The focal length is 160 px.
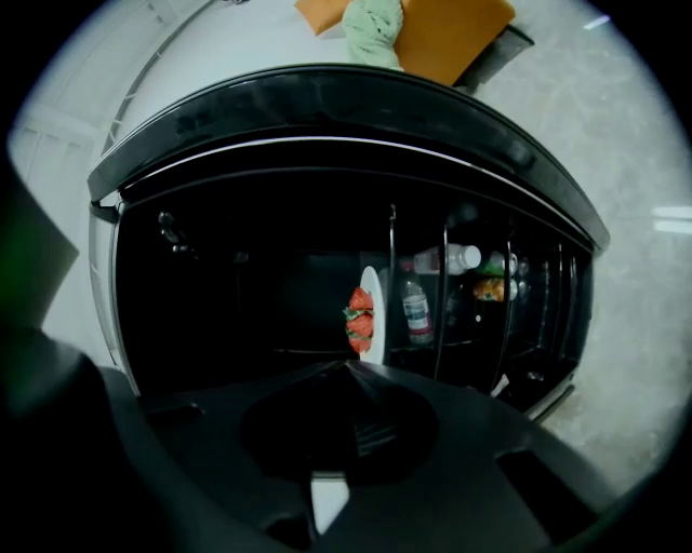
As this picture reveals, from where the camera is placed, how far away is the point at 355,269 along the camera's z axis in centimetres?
40.2

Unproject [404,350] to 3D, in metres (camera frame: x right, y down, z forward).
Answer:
(0.164, 0.212, 0.431)

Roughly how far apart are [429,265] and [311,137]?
1.103ft

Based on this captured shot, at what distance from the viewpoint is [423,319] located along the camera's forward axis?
39.4 centimetres

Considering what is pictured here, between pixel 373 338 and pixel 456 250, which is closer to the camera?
pixel 373 338

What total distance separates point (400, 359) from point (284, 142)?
47.7cm

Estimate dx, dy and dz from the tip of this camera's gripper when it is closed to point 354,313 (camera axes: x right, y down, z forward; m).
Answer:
(0.016, -0.001, 0.118)

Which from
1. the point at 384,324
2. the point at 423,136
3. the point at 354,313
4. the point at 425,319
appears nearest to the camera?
the point at 423,136

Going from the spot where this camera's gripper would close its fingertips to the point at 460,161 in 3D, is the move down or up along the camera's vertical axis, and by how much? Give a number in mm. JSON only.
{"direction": "up", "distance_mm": 142}

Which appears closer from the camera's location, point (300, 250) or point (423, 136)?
point (423, 136)

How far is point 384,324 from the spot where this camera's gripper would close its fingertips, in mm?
79

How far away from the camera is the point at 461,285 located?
41.9cm

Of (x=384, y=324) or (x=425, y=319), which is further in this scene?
(x=425, y=319)

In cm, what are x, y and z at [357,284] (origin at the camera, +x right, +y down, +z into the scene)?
(2.5, 2.0, 40.7)

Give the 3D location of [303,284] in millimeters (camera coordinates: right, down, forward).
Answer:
(-112, 21, 407)

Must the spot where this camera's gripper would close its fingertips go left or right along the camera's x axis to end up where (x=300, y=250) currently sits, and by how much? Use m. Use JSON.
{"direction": "left", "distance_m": 0.111}

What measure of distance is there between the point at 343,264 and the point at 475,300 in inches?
16.63

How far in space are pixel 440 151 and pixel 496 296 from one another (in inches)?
16.66

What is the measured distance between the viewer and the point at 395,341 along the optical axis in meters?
0.43

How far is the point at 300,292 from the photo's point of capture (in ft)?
1.34

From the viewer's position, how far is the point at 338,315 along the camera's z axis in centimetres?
41.4

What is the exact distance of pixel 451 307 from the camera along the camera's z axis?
42.3 centimetres

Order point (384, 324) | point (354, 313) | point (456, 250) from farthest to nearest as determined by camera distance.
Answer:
point (456, 250), point (354, 313), point (384, 324)

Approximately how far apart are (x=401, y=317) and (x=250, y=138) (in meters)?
0.45

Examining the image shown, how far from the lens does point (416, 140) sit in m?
0.09

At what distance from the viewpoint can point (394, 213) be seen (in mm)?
167

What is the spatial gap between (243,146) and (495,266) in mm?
489
